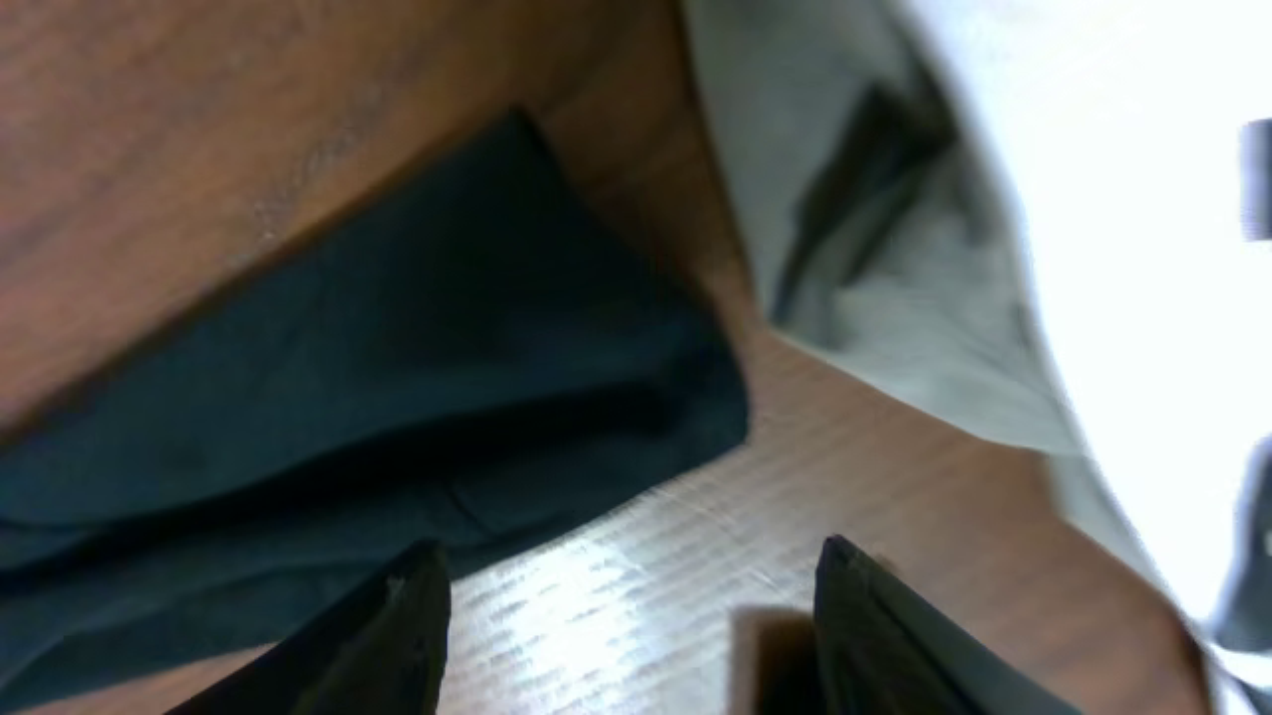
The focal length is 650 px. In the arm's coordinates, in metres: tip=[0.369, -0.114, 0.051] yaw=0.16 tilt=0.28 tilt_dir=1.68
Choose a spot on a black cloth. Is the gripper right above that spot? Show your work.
Black cloth: pixel (458, 380)
Spot straight below the gripper: (627, 466)
Error right in the image ≈ -0.039 m
Error up in the image ≈ 0.020 m
Image right, in the arm's axes = (cos(yaw), sin(yaw)) = (cos(0.16), sin(0.16)) = (0.987, 0.159)
Image up, in the arm's axes = (-sin(yaw), cos(yaw)) = (-0.159, 0.987)
Move = error right * image right + error up * image up = -0.039 * (0.987, 0.159) + 0.020 * (-0.159, 0.987) = (-0.042, 0.014) m
Target = tip + move = (0.369, -0.114) + (-0.042, 0.014) = (0.327, -0.100) m
Length of the move = sqrt((-0.042)^2 + 0.014^2) = 0.044 m
Lined up (within 0.02 m)? 0.044 >= 0.02, so no
